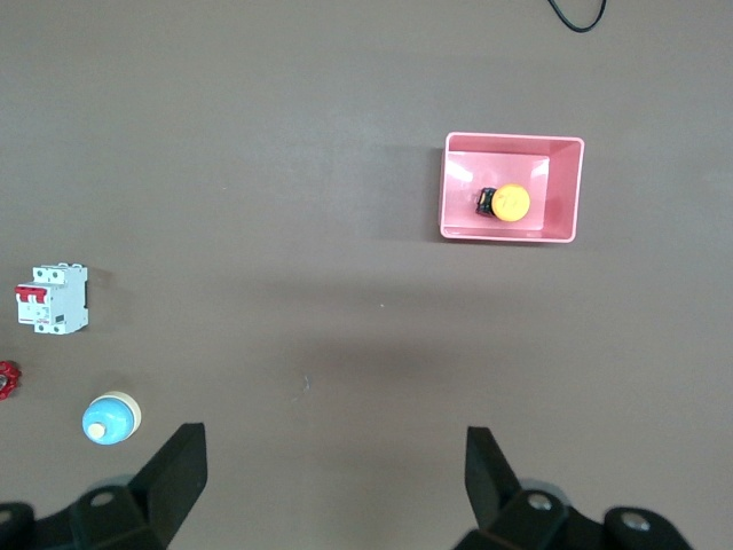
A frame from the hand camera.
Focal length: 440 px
Which side of the image, left or right, is farther from the pink box seen at 541,163?
Answer:
Left
Which way should a virtual pan shift the view, right or left, so that the yellow button seen at 510,201 drifts toward the centre?
Answer:
Right
